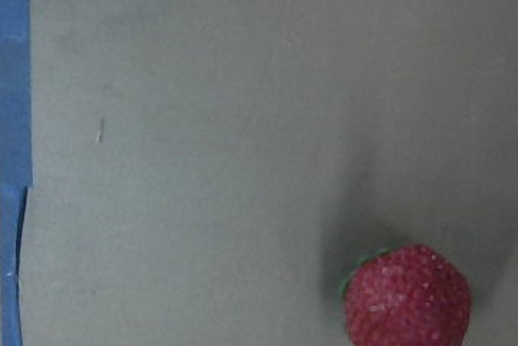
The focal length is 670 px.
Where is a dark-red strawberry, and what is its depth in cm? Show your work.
Pixel: (406, 295)
Endpoints: (347, 321), (471, 300)
Span in pixels = √((471 - 347)² + (321 - 300)²) = 126 px
True span ≈ 3.1 cm
Distance from the camera = focal length × true span / span in pixels = 670 × 3.1 / 126 = 16.5 cm
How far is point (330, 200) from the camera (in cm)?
18.2
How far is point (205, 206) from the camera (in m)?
0.184
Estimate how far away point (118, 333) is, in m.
0.194
